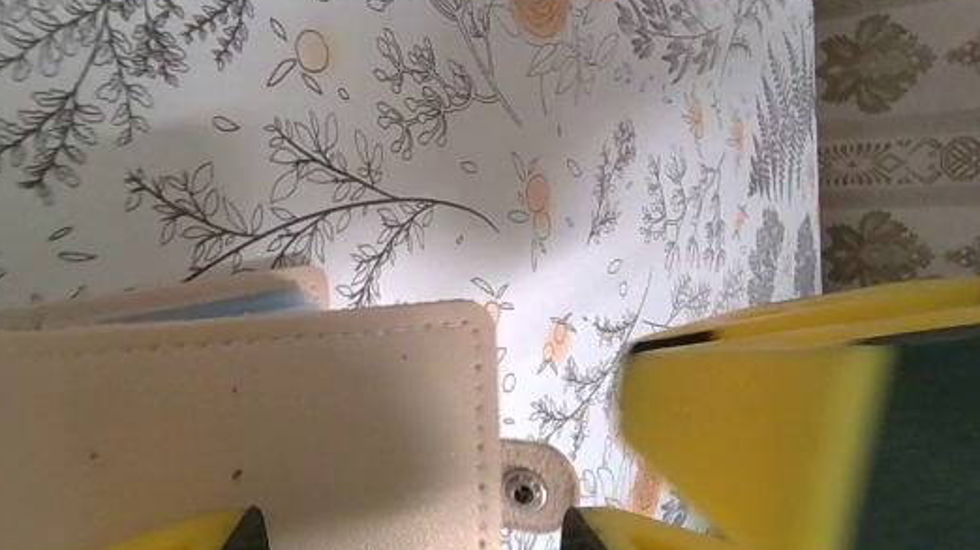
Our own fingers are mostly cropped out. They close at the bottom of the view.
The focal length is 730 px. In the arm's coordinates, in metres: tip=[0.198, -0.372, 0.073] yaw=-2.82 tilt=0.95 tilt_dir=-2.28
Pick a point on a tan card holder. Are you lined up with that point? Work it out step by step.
Tan card holder: at (96, 423)
Spot straight below the gripper: (314, 510)
Offset right in the image ≈ -0.024 m
Offset up in the image ≈ 0.014 m
Image right, in the arm's axes = (cos(yaw), sin(yaw)) = (cos(-2.82), sin(-2.82)) = (-0.949, -0.316)
Image up, in the arm's axes = (-sin(yaw), cos(yaw)) = (0.316, -0.949)
Move = offset right × image right + offset up × image up = -0.024 × (-0.949, -0.316) + 0.014 × (0.316, -0.949) = (0.027, -0.006) m
Target = tip + move = (0.198, -0.372) + (0.027, -0.006) = (0.225, -0.378) m
Distance to move = √(0.027² + (-0.006)²) = 0.028 m
Lined up (within 0.02 m)? 0.028 ≥ 0.02, so no
